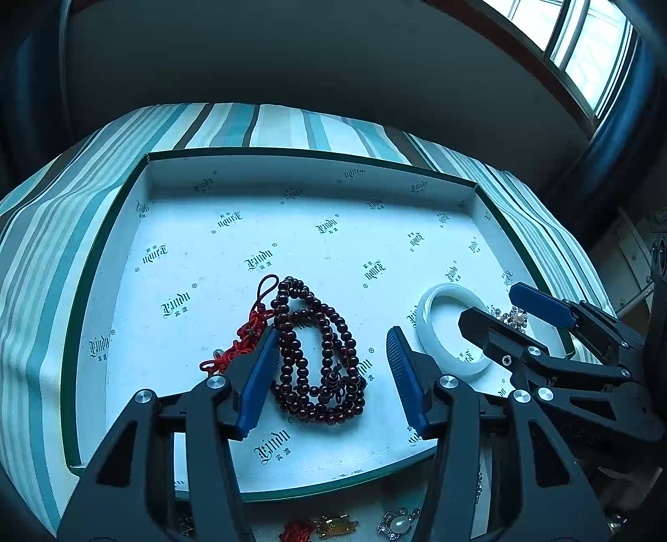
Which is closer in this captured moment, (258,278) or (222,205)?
(258,278)

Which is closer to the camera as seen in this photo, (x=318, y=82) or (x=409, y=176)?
(x=409, y=176)

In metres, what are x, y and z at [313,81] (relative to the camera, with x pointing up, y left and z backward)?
(0.468, 0.048, -0.512)

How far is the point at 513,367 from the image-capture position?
90mm

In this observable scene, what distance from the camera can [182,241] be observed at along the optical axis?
0.496 feet

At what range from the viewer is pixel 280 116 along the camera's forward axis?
321 millimetres

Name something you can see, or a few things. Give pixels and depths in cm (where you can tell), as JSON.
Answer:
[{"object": "pearl brooch", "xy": [398, 523]}, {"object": "dark red bead necklace", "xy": [317, 354]}, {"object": "red knotted cord charm", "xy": [246, 337]}, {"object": "pale jade bangle", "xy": [450, 329]}, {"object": "shallow white-lined box", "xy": [292, 195], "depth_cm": 20.3}]

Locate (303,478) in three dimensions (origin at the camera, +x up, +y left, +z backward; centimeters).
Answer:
(-9.8, 1.4, -9.1)

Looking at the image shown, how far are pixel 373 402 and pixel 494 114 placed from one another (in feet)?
2.977

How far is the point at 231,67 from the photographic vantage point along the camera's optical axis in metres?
0.436

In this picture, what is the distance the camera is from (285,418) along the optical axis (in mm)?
108

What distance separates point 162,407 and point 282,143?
0.897 ft

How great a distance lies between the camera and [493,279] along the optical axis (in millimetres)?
211

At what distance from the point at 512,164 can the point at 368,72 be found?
2.253 ft

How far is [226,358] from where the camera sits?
0.109 m

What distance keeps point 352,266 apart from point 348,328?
46 millimetres

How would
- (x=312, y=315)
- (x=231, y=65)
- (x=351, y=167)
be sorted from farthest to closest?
1. (x=231, y=65)
2. (x=351, y=167)
3. (x=312, y=315)

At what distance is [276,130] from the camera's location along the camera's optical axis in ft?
0.932
